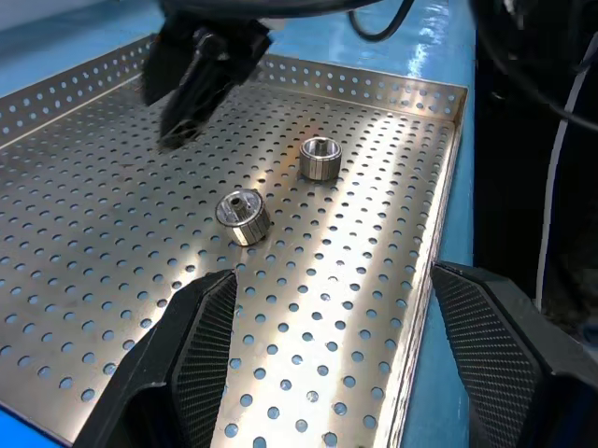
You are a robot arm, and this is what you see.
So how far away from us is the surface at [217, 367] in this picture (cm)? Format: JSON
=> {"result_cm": 8.4}
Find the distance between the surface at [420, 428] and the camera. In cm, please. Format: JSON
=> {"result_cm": 17.8}
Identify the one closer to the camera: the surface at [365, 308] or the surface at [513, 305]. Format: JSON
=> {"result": "surface at [513, 305]"}
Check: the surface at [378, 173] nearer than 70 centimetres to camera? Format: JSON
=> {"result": true}
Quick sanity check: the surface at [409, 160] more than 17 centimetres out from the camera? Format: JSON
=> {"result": true}
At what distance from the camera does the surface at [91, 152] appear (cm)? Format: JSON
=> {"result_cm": 33.9}
